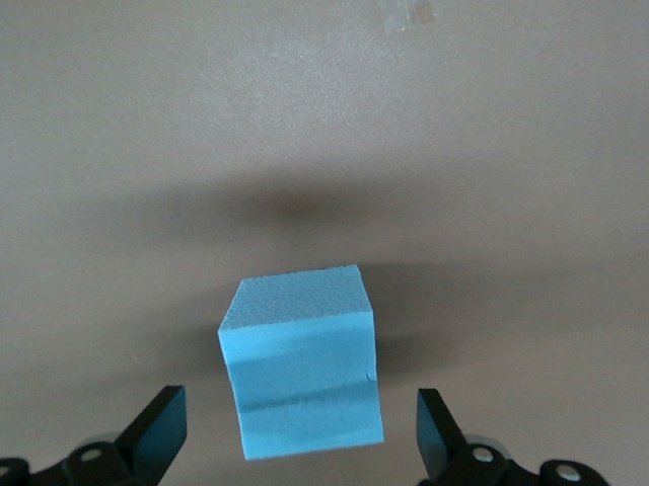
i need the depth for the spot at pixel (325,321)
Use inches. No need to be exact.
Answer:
6
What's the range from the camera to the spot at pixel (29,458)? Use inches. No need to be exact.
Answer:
9
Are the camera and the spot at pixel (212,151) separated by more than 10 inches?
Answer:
no
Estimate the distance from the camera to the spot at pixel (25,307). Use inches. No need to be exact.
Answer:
8
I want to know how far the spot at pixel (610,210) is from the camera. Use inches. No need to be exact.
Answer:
8
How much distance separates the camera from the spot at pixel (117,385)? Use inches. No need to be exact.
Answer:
9
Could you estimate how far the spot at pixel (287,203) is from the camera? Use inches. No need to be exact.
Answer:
8
